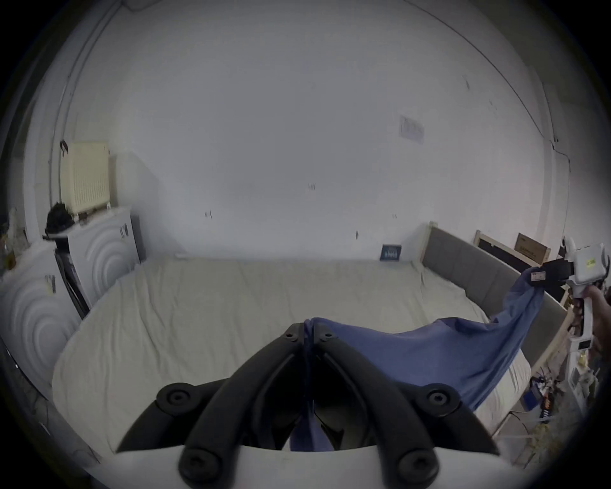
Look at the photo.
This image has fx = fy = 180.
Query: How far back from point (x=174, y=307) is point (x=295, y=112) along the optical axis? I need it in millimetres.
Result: 276 millimeters.
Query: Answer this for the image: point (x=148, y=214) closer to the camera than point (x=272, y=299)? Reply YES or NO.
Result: NO.
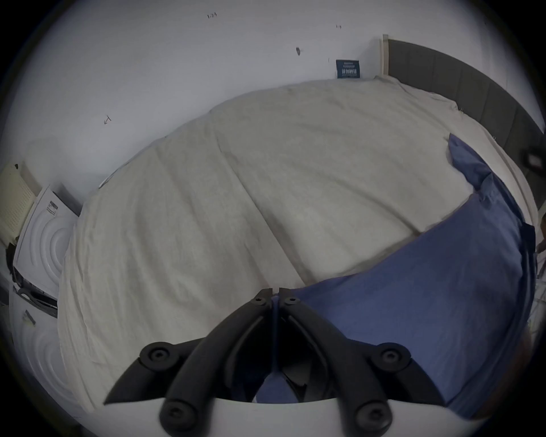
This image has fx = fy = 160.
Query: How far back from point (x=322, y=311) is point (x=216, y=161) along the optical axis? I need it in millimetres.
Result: 155 millimeters.
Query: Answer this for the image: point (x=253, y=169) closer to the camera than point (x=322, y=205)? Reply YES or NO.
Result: NO.
